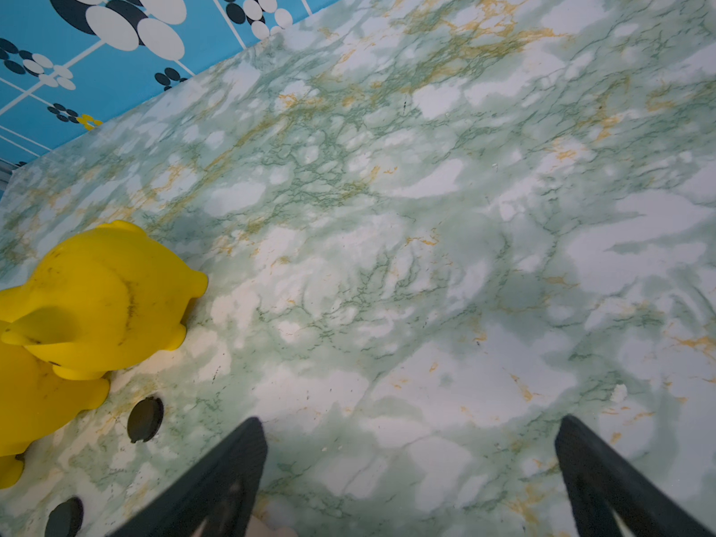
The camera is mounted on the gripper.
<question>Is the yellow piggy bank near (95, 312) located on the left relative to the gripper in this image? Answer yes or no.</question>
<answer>Yes</answer>
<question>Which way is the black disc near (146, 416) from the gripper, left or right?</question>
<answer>Left</answer>
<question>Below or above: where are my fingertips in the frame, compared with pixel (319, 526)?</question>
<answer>Above</answer>
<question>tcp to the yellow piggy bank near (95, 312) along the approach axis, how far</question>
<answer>Around 117 mm</answer>
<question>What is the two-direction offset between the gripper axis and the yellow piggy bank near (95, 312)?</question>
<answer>Left: 228 mm / down: 41 mm</answer>
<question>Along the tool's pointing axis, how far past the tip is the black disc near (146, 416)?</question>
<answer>Around 115 mm</answer>
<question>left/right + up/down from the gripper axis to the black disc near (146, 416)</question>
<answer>Left: 227 mm / down: 143 mm</answer>
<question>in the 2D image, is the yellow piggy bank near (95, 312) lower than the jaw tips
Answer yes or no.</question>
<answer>No</answer>
